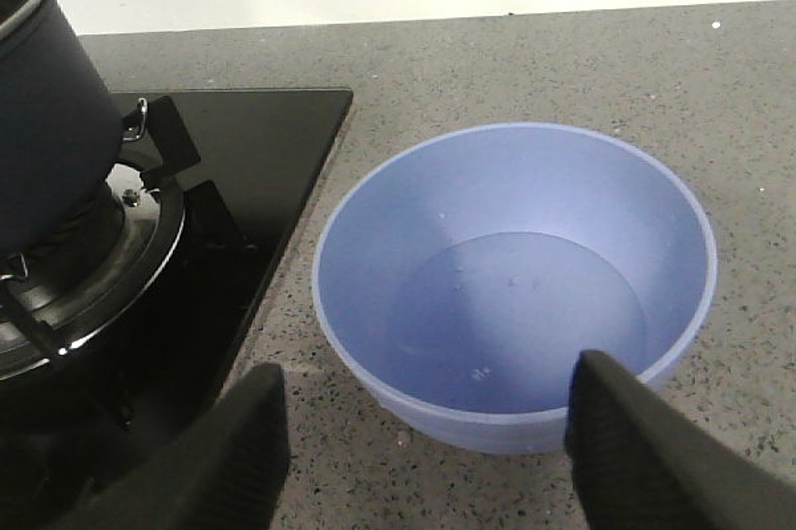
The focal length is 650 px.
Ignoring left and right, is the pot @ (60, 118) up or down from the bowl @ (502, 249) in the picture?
up

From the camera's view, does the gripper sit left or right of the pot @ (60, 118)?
right

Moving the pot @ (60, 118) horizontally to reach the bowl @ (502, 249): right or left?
right

